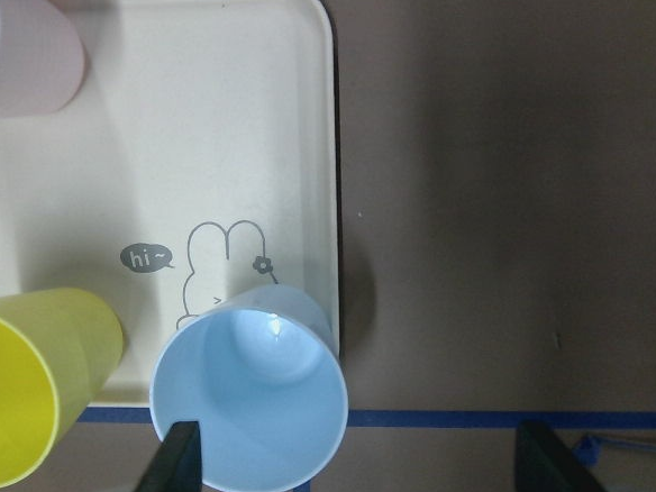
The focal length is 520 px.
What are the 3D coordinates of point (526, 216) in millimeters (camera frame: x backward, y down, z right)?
(-268, -15, 101)

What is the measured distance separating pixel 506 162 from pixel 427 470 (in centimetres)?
17.3

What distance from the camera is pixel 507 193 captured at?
10.50 inches

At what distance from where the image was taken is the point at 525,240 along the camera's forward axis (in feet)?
0.885

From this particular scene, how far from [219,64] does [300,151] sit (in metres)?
0.059

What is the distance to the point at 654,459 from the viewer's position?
283 mm

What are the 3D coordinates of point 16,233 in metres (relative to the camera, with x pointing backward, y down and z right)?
(-0.281, -0.007, -0.169)

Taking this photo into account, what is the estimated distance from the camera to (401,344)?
0.924ft

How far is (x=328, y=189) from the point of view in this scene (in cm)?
26.8

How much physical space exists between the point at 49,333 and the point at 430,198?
0.188m

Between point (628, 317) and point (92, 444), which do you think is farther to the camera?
point (92, 444)

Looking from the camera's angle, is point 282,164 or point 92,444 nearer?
point 282,164

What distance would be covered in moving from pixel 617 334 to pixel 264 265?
189mm

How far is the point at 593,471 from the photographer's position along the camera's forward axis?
28.6 centimetres

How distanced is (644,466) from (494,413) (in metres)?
0.086

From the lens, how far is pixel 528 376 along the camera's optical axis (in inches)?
11.04

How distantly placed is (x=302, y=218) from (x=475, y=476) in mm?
173

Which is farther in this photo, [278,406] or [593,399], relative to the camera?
[593,399]

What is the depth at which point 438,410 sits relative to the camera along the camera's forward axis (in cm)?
28.6

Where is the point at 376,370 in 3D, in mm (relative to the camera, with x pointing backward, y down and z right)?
(-285, 68, 27)

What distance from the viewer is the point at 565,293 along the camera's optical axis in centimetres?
27.3
